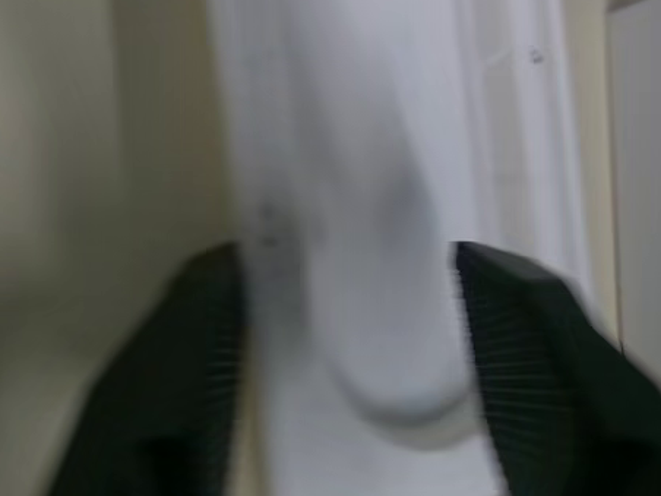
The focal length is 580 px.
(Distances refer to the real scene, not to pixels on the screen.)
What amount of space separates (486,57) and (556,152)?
2.9 cm

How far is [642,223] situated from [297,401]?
4.55 inches

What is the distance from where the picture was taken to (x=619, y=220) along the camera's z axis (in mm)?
165

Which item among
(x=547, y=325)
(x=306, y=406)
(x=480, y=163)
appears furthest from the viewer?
(x=480, y=163)

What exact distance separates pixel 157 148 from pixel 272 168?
1.9 centimetres

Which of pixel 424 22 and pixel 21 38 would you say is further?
pixel 424 22

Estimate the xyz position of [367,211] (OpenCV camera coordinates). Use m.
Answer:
(0.007, -0.007, 0.110)

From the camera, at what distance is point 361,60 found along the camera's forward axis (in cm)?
11.2

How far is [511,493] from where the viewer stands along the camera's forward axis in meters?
0.081

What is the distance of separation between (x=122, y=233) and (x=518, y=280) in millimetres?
60

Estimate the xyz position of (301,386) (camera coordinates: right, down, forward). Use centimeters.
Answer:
(-0.5, 2.3, 9.6)

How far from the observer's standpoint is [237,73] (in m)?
0.091

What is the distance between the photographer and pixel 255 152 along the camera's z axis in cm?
9.2

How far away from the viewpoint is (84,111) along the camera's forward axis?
84 mm

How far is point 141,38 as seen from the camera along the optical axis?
0.290ft

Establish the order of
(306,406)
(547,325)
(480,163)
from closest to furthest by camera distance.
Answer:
(547,325) < (306,406) < (480,163)

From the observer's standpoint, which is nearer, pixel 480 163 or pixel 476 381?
pixel 476 381

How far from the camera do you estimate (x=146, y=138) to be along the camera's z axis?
8.9 cm

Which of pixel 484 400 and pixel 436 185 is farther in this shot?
pixel 436 185

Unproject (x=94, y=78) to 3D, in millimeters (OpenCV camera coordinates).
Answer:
(-36, -26, 84)

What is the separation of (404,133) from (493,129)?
0.091ft

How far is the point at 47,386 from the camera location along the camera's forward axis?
3.29 inches

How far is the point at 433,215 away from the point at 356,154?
0.079 ft
